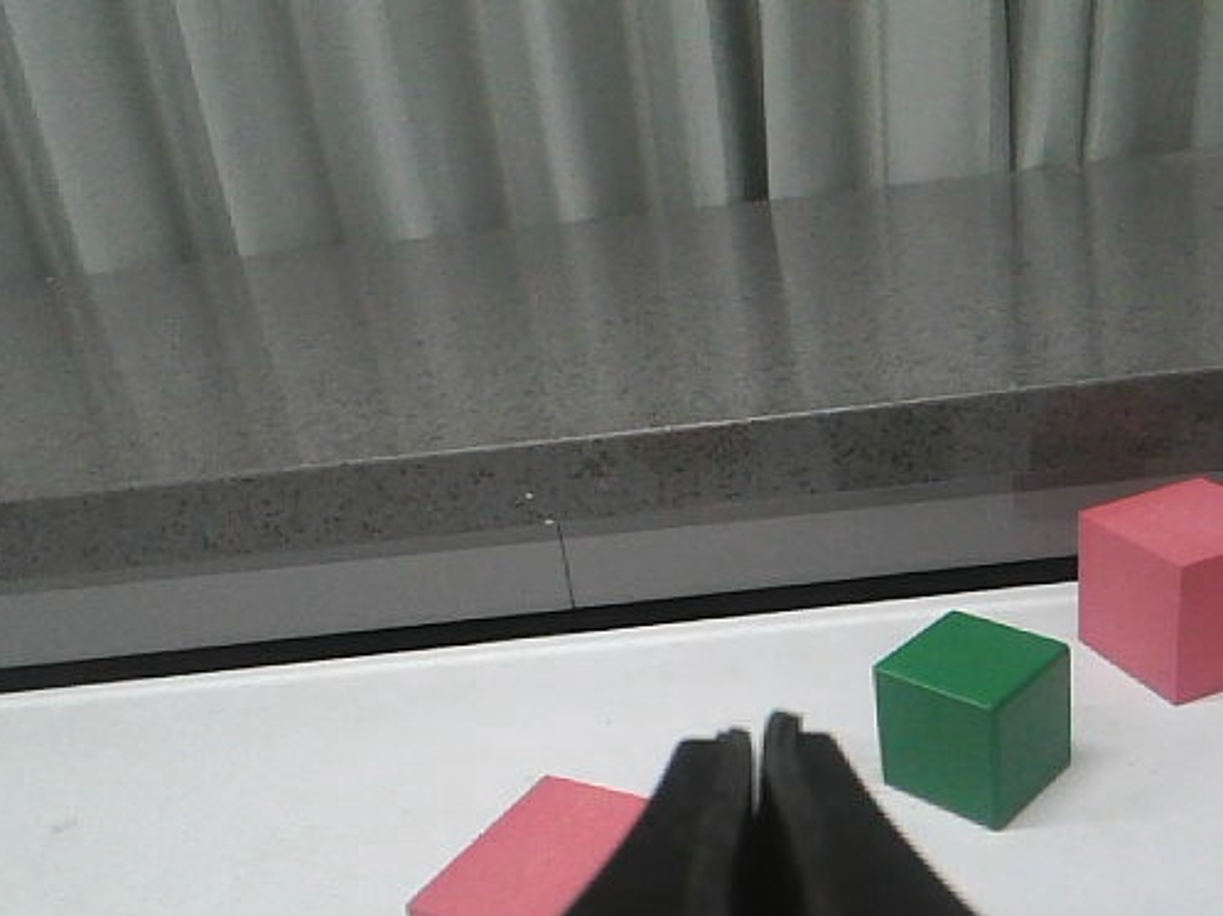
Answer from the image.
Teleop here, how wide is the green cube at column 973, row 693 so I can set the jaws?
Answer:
66mm
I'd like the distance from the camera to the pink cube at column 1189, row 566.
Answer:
434mm
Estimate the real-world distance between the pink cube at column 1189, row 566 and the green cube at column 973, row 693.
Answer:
103mm
